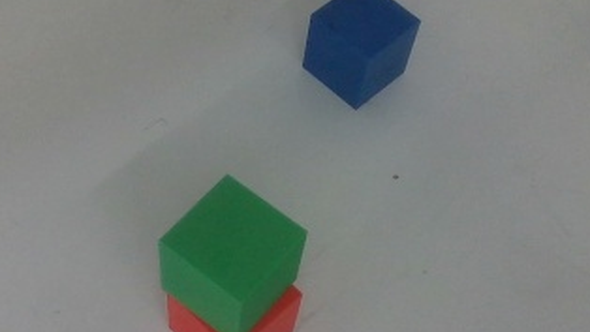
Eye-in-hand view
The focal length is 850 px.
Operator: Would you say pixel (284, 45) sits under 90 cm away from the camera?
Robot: yes
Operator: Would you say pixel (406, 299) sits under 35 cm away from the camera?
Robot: no
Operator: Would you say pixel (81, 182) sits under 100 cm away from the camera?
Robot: yes
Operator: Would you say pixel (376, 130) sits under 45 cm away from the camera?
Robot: no
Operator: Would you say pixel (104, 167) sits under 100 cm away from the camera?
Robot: yes
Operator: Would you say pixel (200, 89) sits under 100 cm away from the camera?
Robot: yes
